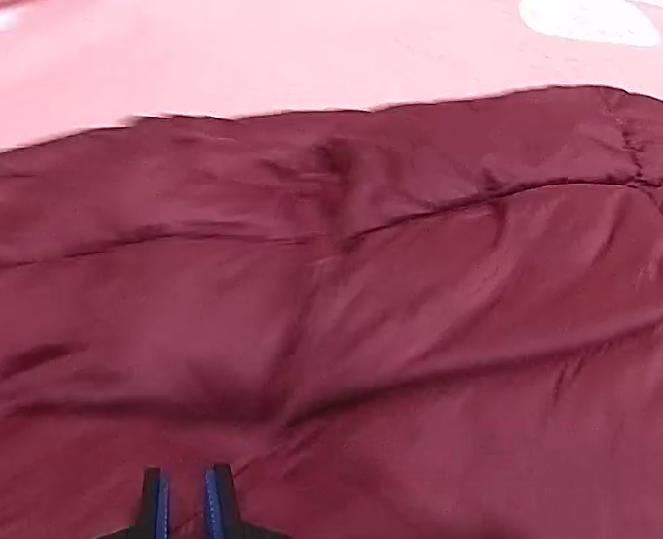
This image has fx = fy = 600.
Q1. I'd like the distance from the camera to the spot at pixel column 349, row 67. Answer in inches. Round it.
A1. 15 in

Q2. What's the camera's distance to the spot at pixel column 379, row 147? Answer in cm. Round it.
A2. 21 cm

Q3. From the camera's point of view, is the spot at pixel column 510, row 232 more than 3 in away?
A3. yes

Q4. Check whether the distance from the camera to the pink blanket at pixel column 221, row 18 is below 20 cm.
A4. no

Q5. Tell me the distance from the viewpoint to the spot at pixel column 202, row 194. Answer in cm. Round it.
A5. 20 cm

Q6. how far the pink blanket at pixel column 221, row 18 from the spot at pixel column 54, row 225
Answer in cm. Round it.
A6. 31 cm

